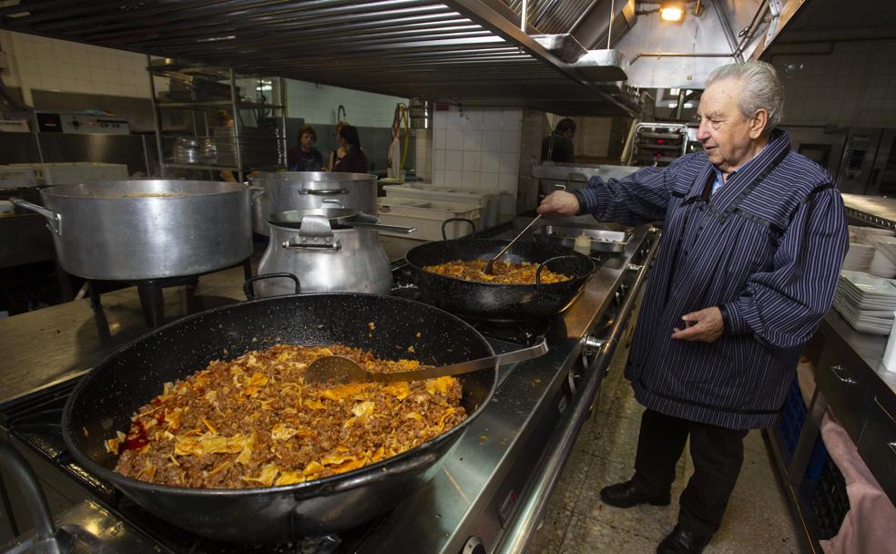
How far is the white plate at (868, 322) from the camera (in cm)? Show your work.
Opposite edges: (837, 312), (892, 314)
Actual size ~ 21.2 cm
Size in the image = sqrt((892 - 837)**2 + (314 - 312)**2) = 55 px
Focal length ~ 440 px
Distance = focal length * actual size / size in the image = 440 * 21.2 / 55 = 169.6 cm
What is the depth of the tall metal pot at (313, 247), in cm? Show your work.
Opposite edges: (252, 278), (392, 273)
Actual size ~ 33.2 cm
Size in the image = sqrt((392 - 252)**2 + (278 - 273)**2) = 140 px
Distance = focal length * actual size / size in the image = 440 * 33.2 / 140 = 104.3 cm
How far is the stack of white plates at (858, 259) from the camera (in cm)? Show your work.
Opposite edges: (863, 243), (855, 271)
Actual size ~ 13.9 cm
Size in the image = sqrt((863 - 855)**2 + (271 - 243)**2) = 29 px
Distance = focal length * actual size / size in the image = 440 * 13.9 / 29 = 210.9 cm
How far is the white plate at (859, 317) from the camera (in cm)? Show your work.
Opposite edges: (833, 308), (893, 316)
Actual size ~ 23.3 cm
Size in the image = sqrt((893 - 833)**2 + (316 - 308)**2) = 61 px
Distance = focal length * actual size / size in the image = 440 * 23.3 / 61 = 168.1 cm
